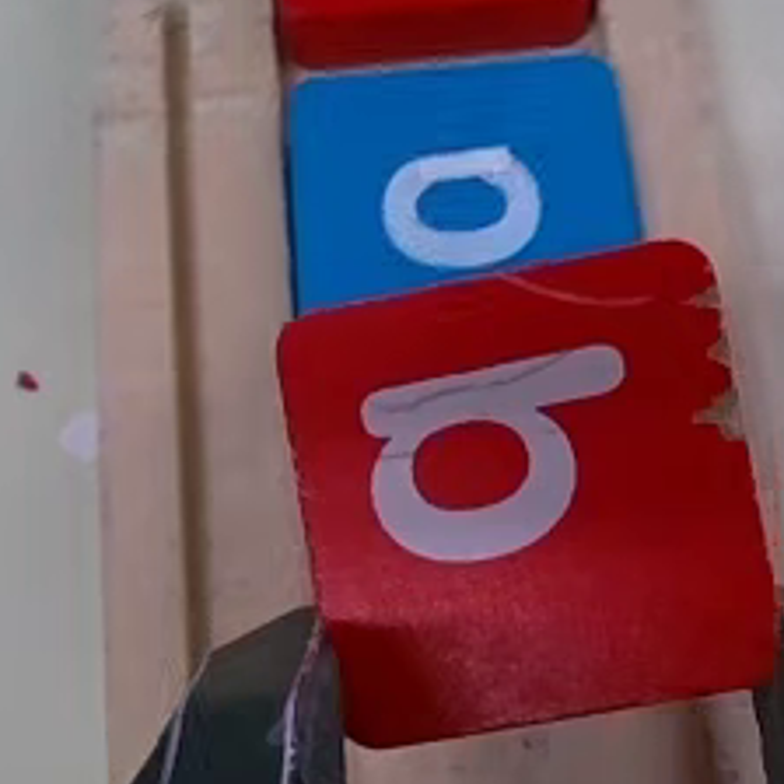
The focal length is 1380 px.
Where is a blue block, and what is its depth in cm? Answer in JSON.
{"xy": [432, 176], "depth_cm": 12.3}
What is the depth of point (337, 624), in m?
0.094
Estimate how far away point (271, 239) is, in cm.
12.6
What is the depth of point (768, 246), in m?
0.125
